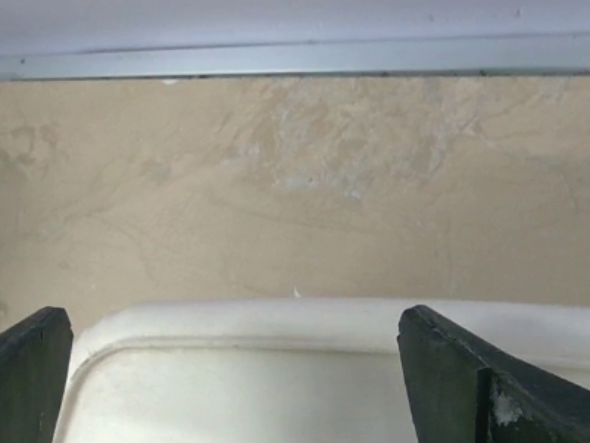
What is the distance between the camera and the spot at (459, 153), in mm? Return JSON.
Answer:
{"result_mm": 381}
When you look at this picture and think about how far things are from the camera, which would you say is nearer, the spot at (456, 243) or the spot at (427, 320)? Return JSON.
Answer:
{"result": "spot at (427, 320)"}
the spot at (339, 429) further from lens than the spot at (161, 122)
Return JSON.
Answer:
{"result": false}
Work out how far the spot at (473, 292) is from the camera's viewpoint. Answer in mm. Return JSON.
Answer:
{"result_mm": 356}
